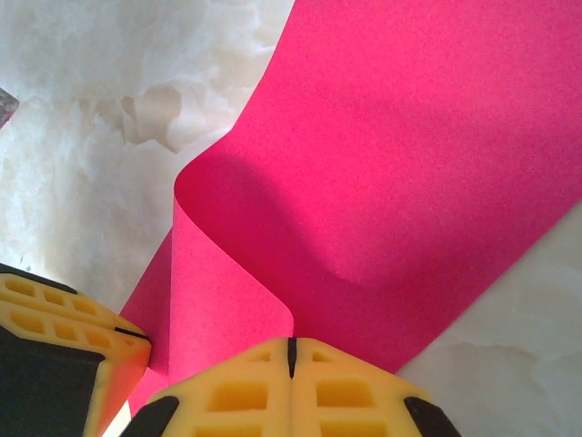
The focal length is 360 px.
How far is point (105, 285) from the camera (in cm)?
16.9
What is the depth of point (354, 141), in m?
0.106
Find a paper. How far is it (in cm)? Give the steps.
Location: (401, 154)
Edges: (175, 204), (574, 204)
Apparent size = 574 - 175 = 399 px
True size: about 11.9 cm
Distance = focal length * true size / apparent size = 360 * 11.9 / 399 = 10.7 cm
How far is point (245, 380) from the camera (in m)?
0.070
